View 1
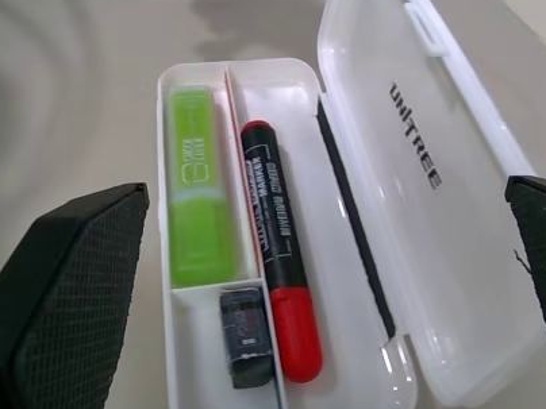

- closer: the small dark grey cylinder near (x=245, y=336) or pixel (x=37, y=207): The small dark grey cylinder near (x=245, y=336).
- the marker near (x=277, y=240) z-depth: 0.216 meters.
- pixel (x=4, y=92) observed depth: 0.281 meters.
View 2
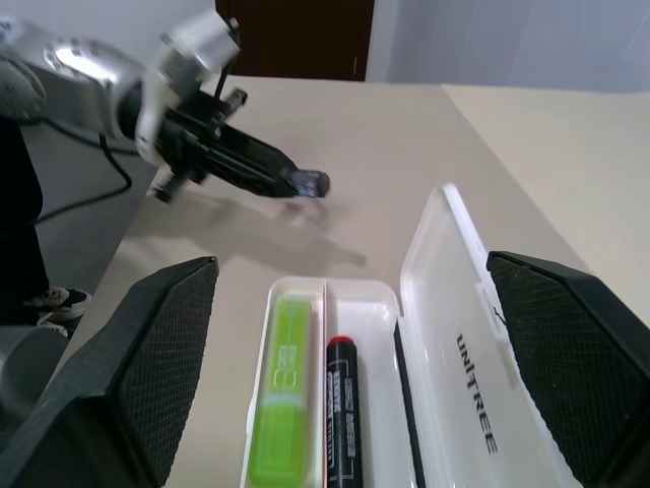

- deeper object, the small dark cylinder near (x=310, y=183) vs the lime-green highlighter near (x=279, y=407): The small dark cylinder.
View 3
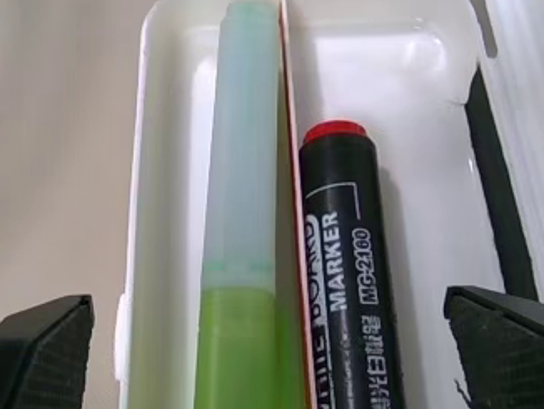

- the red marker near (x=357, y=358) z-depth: 0.126 meters.
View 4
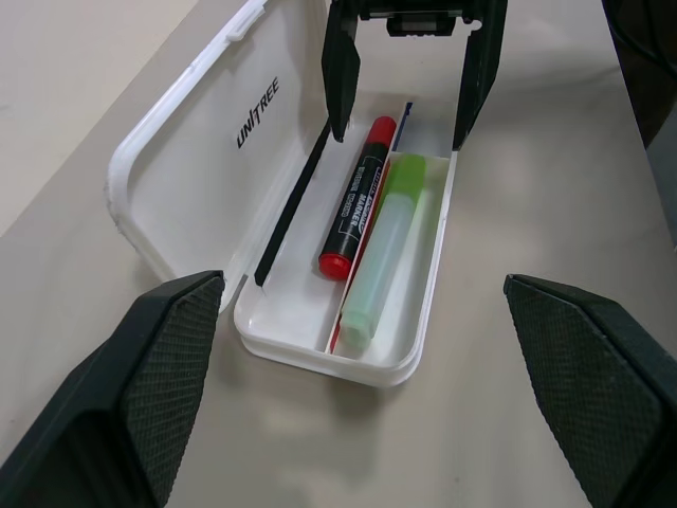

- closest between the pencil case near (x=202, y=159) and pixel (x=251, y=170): The pencil case near (x=202, y=159).
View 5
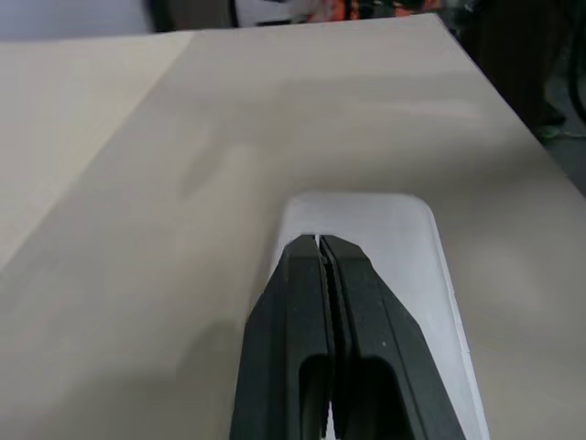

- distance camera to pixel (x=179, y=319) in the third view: 0.147 meters.
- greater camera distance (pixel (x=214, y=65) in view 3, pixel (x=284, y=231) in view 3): Pixel (x=214, y=65) in view 3.
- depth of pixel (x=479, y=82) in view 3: 0.166 meters.
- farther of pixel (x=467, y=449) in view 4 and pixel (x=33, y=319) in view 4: Pixel (x=33, y=319) in view 4.
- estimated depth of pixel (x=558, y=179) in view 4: 0.232 meters.
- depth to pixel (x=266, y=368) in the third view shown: 0.129 meters.
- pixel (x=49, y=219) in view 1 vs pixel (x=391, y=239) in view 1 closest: Pixel (x=49, y=219) in view 1.
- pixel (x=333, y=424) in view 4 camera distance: 0.168 meters.
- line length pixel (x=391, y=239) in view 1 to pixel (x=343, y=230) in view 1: 0.024 meters.
